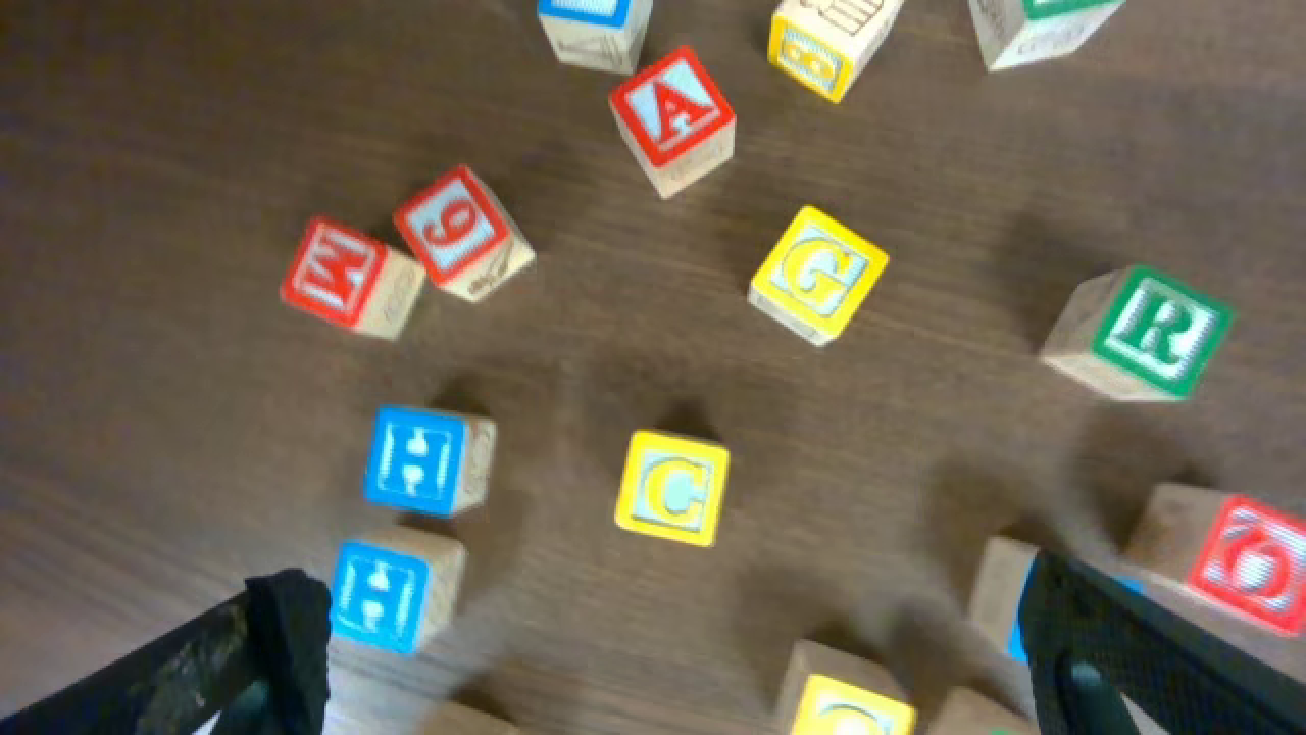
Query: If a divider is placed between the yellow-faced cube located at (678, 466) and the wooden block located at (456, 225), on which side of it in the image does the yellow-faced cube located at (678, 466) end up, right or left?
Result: Right
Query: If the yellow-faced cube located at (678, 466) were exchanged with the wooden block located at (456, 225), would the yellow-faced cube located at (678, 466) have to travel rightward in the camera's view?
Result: No
